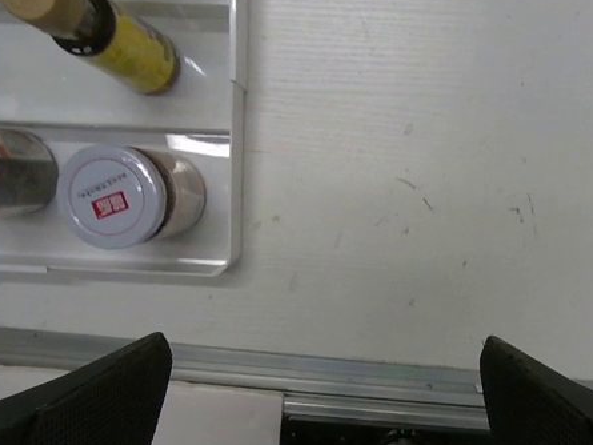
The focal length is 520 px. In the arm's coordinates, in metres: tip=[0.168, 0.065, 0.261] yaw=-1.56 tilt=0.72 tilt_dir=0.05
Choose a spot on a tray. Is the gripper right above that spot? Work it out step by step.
Tray: at (27, 85)
Going straight down, the gripper lands at: (350, 253)
Error right in the image: about -0.240 m
Error up in the image: about 0.123 m
Image right, in the arm's axes = (cos(yaw), sin(yaw)) = (cos(-1.56), sin(-1.56)) = (0.011, -1.000)
Image up, in the arm's axes = (-sin(yaw), cos(yaw)) = (1.000, 0.011)
Move = error right * image right + error up * image up = -0.240 * (0.011, -1.000) + 0.123 * (1.000, 0.011) = (0.120, 0.241) m
Target = tip + move = (0.168, 0.065) + (0.120, 0.241) = (0.288, 0.306) m
Distance to move = sqrt(0.120^2 + 0.241^2) = 0.269 m
Lined up (within 0.02 m)? 0.269 >= 0.02, so no
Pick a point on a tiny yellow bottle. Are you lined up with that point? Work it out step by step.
Tiny yellow bottle: at (83, 20)
Going straight down, the gripper lands at: (350, 253)
Error right in the image: about -0.131 m
Error up in the image: about 0.128 m
Image right, in the arm's axes = (cos(yaw), sin(yaw)) = (cos(-1.56), sin(-1.56)) = (0.011, -1.000)
Image up, in the arm's axes = (-sin(yaw), cos(yaw)) = (1.000, 0.011)
Move = error right * image right + error up * image up = -0.131 * (0.011, -1.000) + 0.128 * (1.000, 0.011) = (0.127, 0.132) m
Target = tip + move = (0.168, 0.065) + (0.127, 0.132) = (0.295, 0.197) m
Distance to move = sqrt(0.127^2 + 0.132^2) = 0.183 m
Lined up (within 0.02 m)? 0.183 >= 0.02, so no
